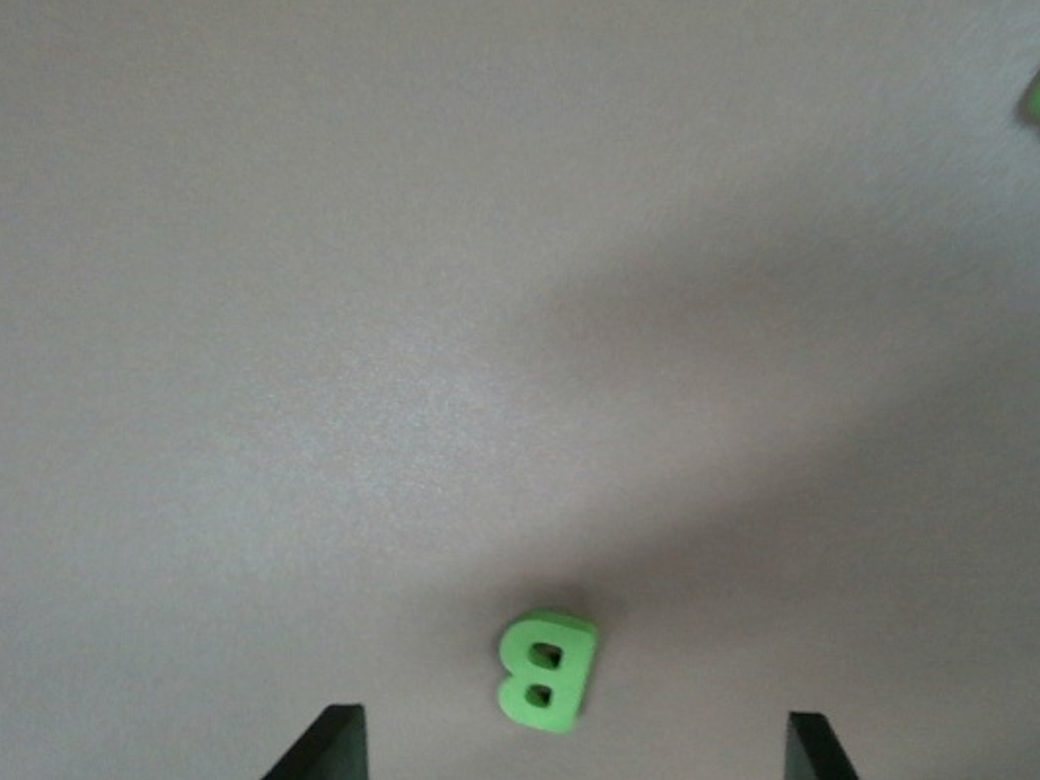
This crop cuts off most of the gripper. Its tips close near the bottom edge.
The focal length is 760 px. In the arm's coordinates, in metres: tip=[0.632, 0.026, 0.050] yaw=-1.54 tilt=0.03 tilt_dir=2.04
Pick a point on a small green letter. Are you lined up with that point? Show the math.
Small green letter: at (546, 644)
Where the gripper would land: (590, 677)
Gap right in the image ≈ -0.013 m
Gap up in the image ≈ 0.006 m
Image right, in the arm's axes = (cos(yaw), sin(yaw)) = (cos(-1.54), sin(-1.54)) = (0.031, -1.000)
Image up, in the arm's axes = (-sin(yaw), cos(yaw)) = (1.000, 0.031)
Move = gap right · image right + gap up · image up = -0.013 · (0.031, -1.000) + 0.006 · (1.000, 0.031) = (0.006, 0.013) m
New position = tip + move = (0.632, 0.026) + (0.006, 0.013) = (0.638, 0.039) m
Length of the move = √(0.006² + 0.013²) = 0.014 m
Lined up (within 0.02 m)? 0.014 < 0.02, so yes
